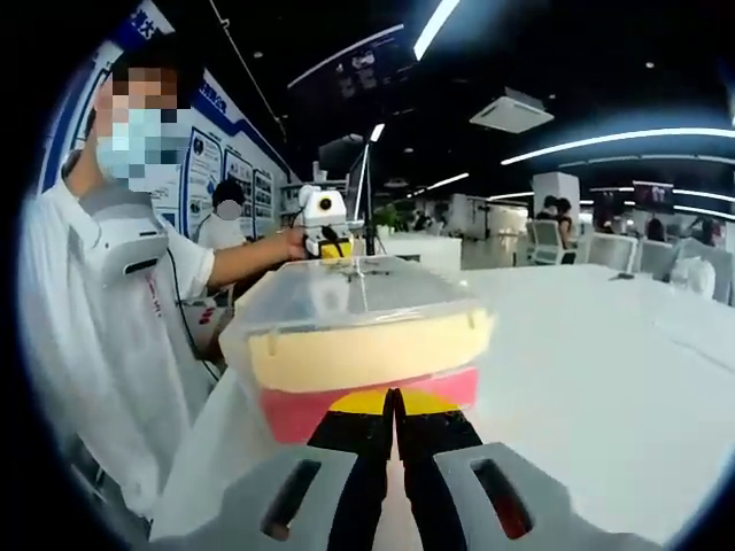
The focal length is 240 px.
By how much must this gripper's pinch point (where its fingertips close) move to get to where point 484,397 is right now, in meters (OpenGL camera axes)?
(0.067, -0.043, -0.053)

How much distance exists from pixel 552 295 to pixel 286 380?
53.1 cm

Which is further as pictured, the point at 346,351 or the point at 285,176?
the point at 285,176

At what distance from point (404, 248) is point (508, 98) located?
2368 millimetres

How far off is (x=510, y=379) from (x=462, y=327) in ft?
0.437

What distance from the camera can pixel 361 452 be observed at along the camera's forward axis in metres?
0.063

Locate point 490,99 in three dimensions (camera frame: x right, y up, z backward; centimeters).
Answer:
(128.7, 236.9, -232.8)

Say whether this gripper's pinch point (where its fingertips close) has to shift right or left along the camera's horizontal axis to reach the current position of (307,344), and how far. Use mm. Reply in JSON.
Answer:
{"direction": "left", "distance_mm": 50}

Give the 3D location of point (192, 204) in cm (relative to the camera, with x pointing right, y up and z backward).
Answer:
(-163.2, 63.4, -144.3)

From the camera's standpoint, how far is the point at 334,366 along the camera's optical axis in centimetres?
11.0

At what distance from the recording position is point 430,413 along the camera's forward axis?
8.3 centimetres

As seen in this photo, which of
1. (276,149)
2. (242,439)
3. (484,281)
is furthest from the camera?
(276,149)

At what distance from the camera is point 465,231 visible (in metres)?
4.669

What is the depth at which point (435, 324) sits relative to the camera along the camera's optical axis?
116 millimetres

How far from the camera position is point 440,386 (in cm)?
13.4

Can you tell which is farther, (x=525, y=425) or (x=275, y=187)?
(x=275, y=187)

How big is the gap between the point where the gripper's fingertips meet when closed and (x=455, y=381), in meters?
0.030

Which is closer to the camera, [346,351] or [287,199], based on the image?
[346,351]

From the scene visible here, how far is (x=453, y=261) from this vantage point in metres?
2.107

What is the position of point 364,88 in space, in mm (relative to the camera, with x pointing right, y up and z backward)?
(-93, 674, -657)

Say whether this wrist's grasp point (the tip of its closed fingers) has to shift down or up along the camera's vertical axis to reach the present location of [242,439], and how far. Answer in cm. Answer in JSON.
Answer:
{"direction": "down", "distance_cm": 5.9}

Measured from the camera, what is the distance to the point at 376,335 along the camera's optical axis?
11.1 centimetres

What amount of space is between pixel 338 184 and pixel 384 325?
4650 millimetres

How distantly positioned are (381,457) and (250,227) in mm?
3444

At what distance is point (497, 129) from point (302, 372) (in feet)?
14.581

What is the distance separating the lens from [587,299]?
1.346 ft

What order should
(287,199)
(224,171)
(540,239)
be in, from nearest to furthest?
(224,171) < (540,239) < (287,199)
